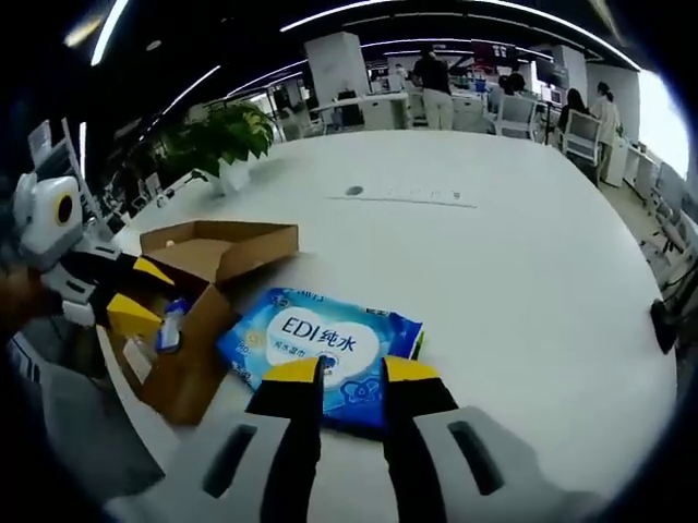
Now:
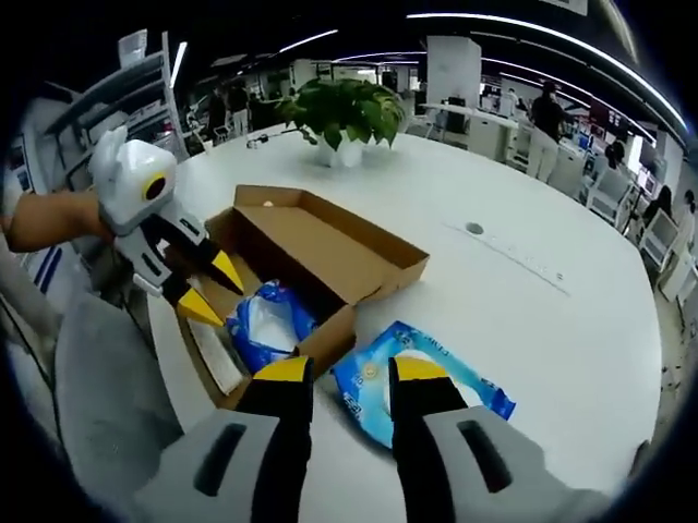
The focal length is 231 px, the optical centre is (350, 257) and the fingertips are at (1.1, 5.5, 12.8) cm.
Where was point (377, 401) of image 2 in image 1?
[262, 363]
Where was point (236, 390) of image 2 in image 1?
[148, 379]
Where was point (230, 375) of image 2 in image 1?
[146, 369]
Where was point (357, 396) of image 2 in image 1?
[243, 362]
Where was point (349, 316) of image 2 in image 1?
[217, 296]
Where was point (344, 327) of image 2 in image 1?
[216, 307]
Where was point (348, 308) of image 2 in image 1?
[212, 288]
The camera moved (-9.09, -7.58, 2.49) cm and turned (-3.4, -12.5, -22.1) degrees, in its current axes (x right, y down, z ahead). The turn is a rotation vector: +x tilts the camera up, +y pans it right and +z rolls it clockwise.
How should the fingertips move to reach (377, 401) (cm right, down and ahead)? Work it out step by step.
Match in image 1: (262, 363)
Lens distortion: too large to triangulate
Depth ≈ 17.9 cm
Right of the camera ≈ 2.5 cm
Down from the camera ≈ 13.1 cm
From the fingertips = (right, down, depth) - fingertips = (2.5, 13.1, 17.9) - (1.1, 5.5, 12.8) = (1.4, 7.6, 5.1) cm
Between the fingers? no
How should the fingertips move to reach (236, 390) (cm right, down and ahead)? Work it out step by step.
Match in image 1: (148, 379)
Lens distortion: too large to triangulate
Depth ≈ 16.8 cm
Right of the camera ≈ -10.6 cm
Down from the camera ≈ 12.3 cm
From the fingertips = (right, down, depth) - fingertips = (-10.6, 12.3, 16.8) - (1.1, 5.5, 12.8) = (-11.7, 6.8, 4.0) cm
Between the fingers? no
